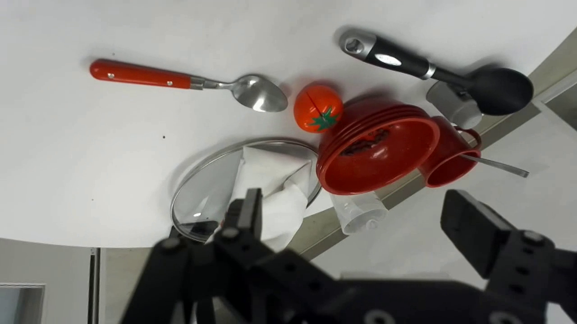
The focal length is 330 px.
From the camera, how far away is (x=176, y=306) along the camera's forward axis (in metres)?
0.082

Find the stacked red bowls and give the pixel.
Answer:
[392, 162]

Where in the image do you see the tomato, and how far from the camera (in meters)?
(317, 110), 0.370 meters

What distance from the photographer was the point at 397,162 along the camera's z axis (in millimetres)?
481

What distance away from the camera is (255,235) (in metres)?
0.124

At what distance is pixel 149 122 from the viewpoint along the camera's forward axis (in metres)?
0.356

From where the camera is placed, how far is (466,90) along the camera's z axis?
449 mm

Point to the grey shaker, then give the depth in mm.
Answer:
(455, 105), 432 mm

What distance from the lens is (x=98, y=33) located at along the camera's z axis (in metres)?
0.271

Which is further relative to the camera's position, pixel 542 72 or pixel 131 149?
pixel 542 72

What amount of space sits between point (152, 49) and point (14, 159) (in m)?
0.188

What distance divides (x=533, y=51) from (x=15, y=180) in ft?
2.239

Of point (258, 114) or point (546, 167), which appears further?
point (546, 167)

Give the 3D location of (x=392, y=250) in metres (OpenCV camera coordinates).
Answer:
(0.688, 0.580, 2.166)

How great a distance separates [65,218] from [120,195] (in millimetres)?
78

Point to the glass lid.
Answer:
[199,194]

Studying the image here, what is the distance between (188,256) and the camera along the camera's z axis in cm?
10.1

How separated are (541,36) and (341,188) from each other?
34.7 cm

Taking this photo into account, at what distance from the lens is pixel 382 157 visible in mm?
492

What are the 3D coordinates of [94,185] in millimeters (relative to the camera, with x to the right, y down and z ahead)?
(-234, 28, 403)

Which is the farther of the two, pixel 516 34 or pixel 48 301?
pixel 48 301
